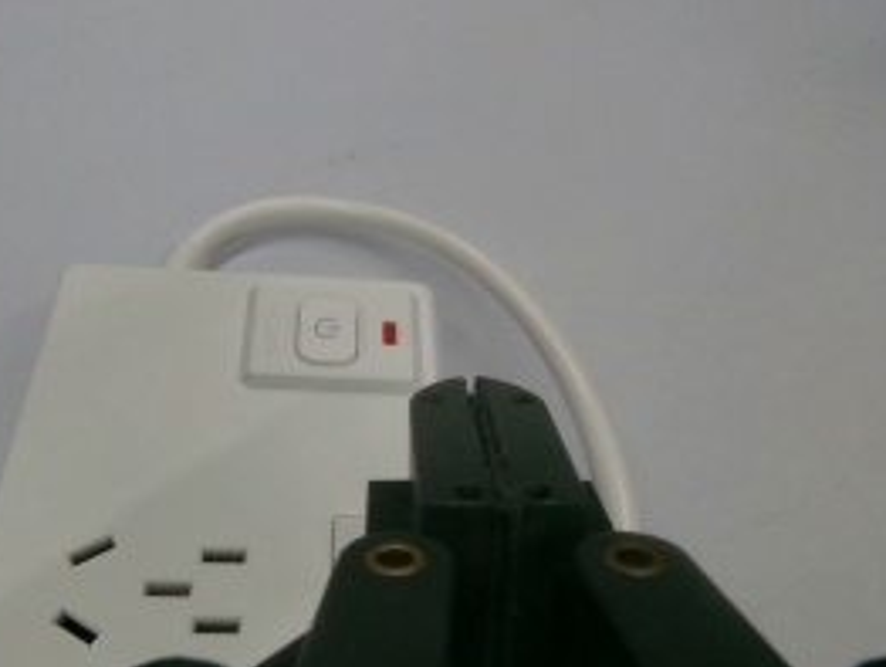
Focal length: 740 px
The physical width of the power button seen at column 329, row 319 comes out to 0.5 inches.
